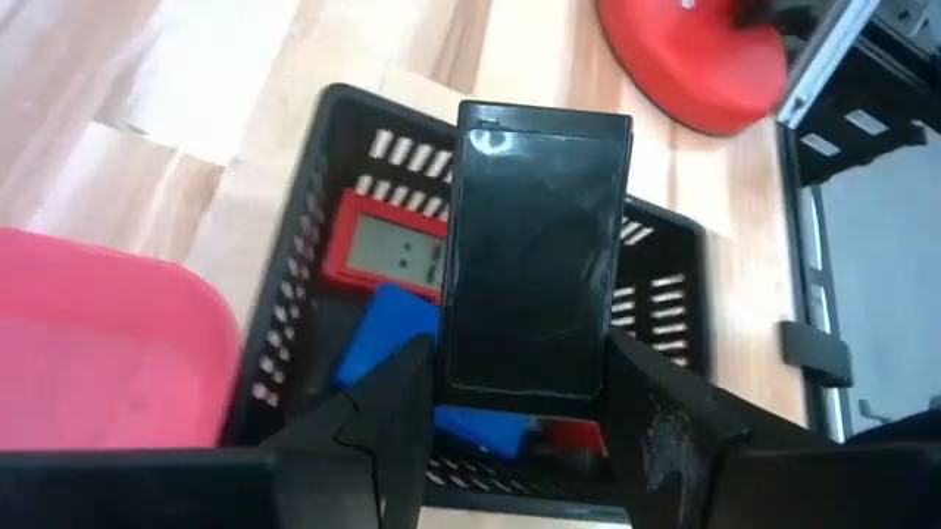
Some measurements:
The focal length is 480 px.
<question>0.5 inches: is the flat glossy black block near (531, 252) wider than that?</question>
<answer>Yes.</answer>
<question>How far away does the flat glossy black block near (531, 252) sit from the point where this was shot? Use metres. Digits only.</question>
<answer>0.091</answer>
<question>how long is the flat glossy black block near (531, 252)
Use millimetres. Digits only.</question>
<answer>59</answer>
